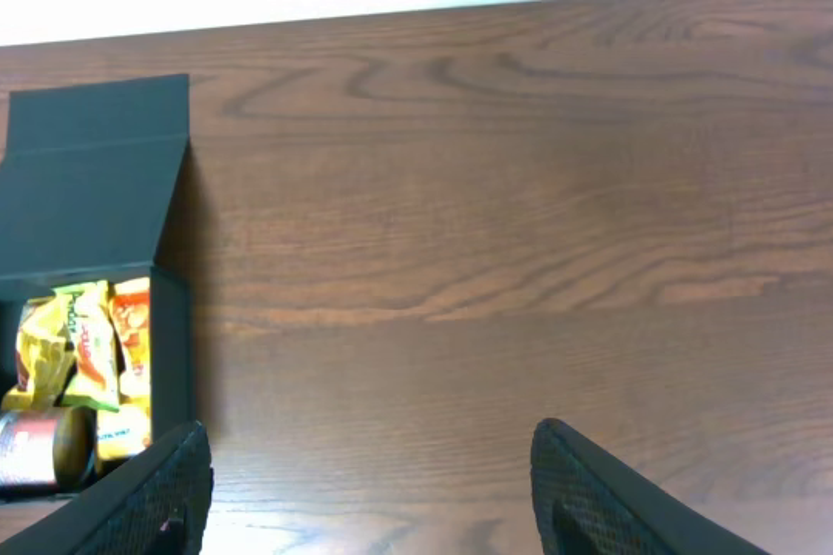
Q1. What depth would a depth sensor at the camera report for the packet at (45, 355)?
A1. 435mm

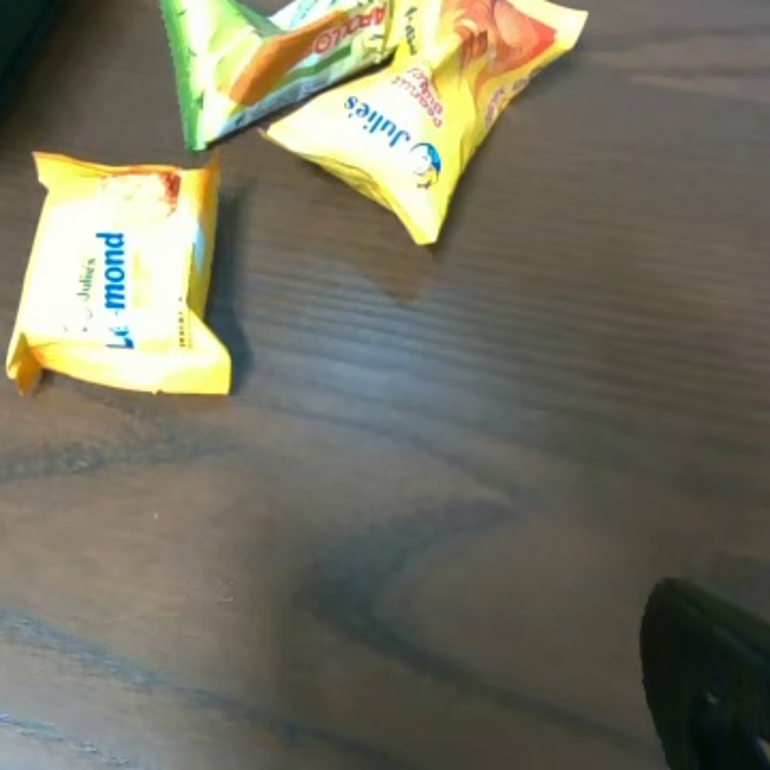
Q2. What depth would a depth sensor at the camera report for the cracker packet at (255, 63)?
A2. 228mm

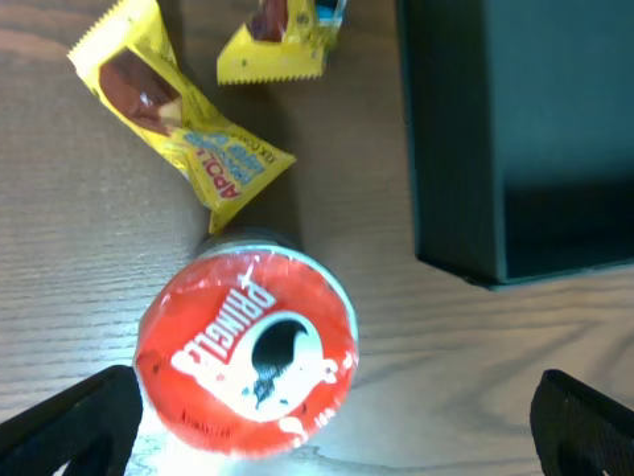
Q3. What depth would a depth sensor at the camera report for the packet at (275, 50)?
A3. 199mm

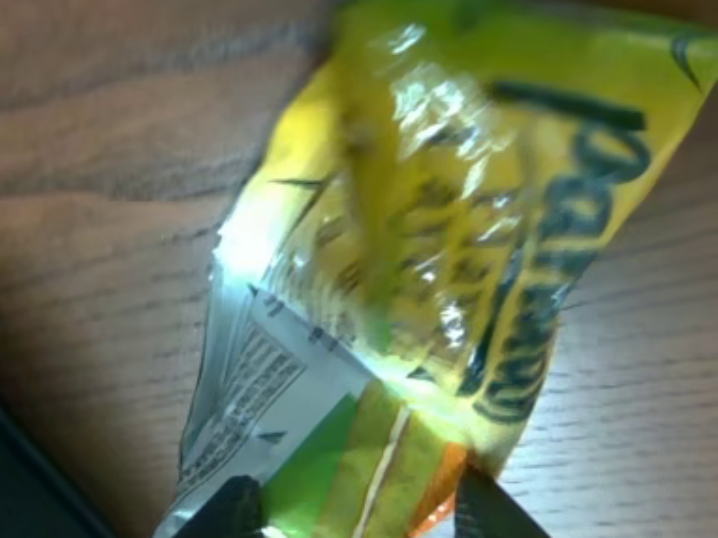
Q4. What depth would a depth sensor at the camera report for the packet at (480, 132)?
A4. 74mm

